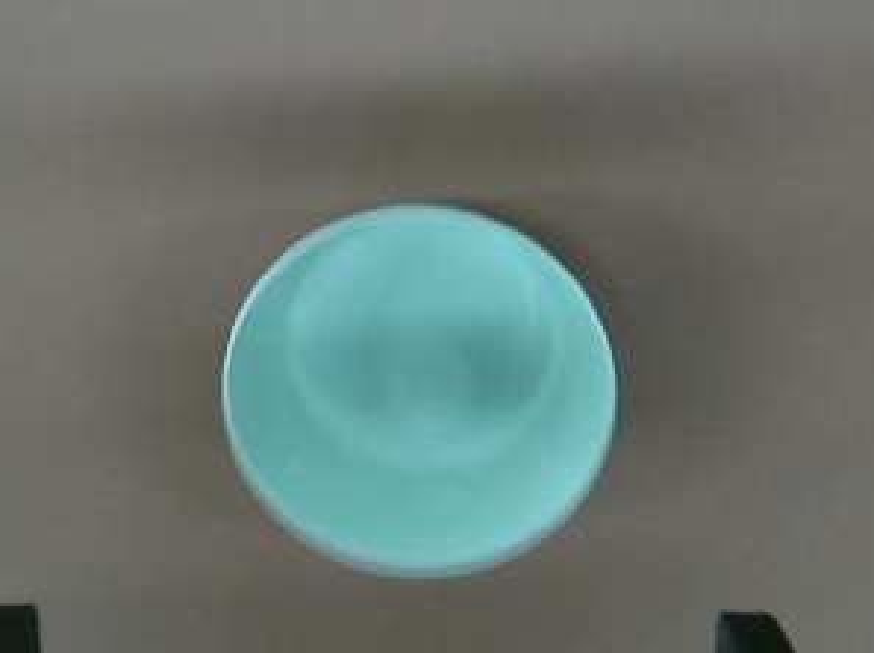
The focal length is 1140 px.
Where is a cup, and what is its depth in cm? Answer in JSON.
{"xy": [419, 360], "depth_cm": 38.8}
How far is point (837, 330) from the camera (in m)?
0.39
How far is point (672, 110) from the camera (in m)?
0.36
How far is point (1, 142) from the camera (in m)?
0.37
